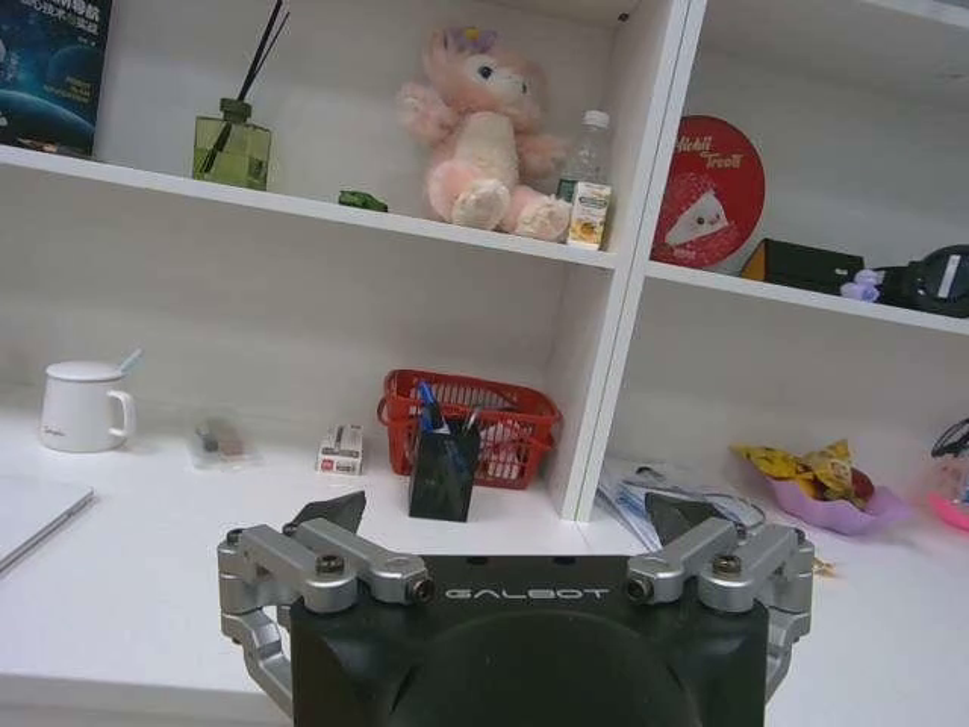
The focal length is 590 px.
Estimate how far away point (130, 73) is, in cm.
75.6
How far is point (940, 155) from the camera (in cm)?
87.6
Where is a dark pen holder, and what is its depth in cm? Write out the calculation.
Position in the image: (445, 473)
Endpoints: (435, 518), (452, 421)
Apparent size = sqrt((452 - 435)^2 + (518 - 421)^2) = 98 px
Real size ≈ 11.3 cm
Depth = focal length * real size / apparent size = 590 * 11.3 / 98 = 68.0 cm
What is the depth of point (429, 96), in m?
0.680
